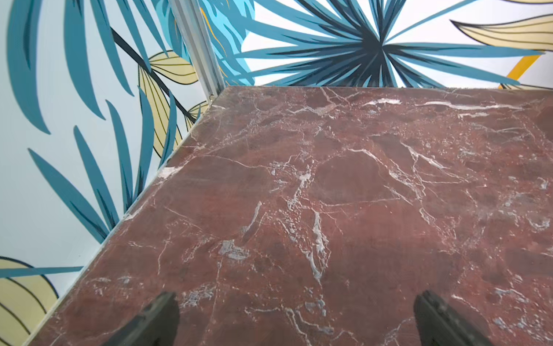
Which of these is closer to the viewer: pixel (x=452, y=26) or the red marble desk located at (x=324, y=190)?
the red marble desk located at (x=324, y=190)
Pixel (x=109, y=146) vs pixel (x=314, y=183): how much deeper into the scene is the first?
0.055 m
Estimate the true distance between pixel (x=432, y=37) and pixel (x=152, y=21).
0.421 m
